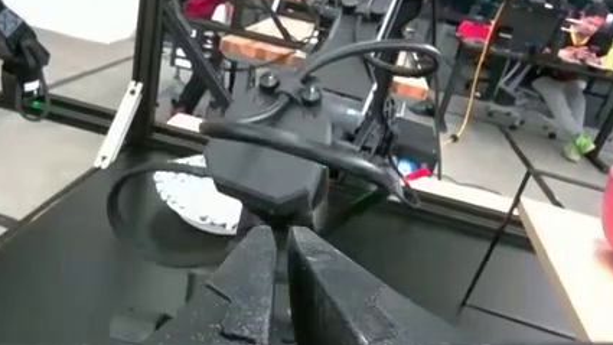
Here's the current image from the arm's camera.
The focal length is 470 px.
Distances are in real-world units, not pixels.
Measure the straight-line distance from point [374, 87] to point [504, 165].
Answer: 3.43 m
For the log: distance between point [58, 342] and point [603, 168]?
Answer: 4.27 m
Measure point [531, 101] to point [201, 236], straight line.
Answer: 4.16 m
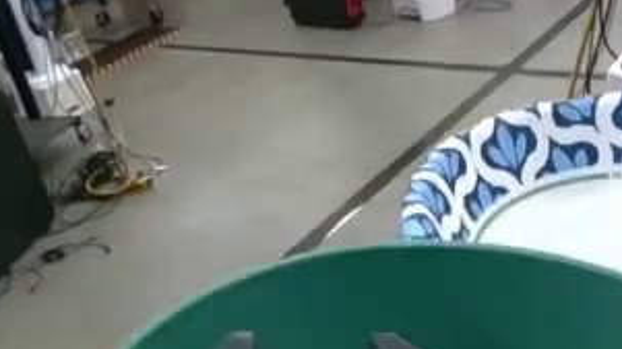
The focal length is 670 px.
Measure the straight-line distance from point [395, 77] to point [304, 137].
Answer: 0.68 m
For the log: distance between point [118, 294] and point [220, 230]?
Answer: 0.44 m
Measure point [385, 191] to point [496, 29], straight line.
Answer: 1.60 m
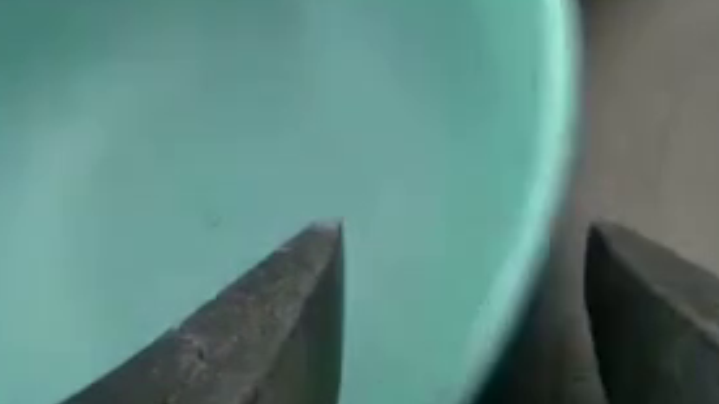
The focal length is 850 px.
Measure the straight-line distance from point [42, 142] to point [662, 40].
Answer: 0.13 m
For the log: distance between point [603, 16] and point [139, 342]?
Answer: 0.12 m
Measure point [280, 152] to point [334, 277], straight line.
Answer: 0.08 m
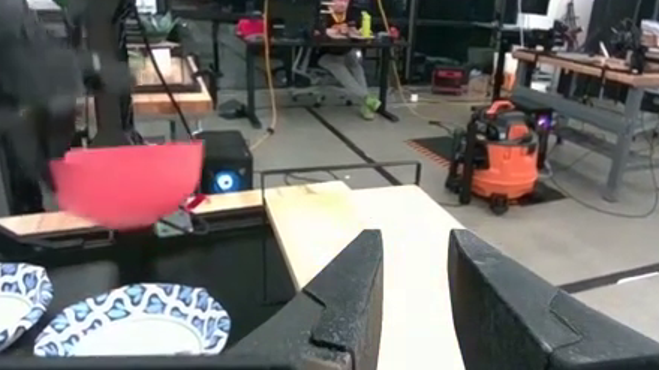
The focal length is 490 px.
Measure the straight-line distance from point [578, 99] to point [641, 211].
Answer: 1.09 m
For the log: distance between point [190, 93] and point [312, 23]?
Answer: 2.25 m
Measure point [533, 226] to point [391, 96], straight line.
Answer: 2.65 m
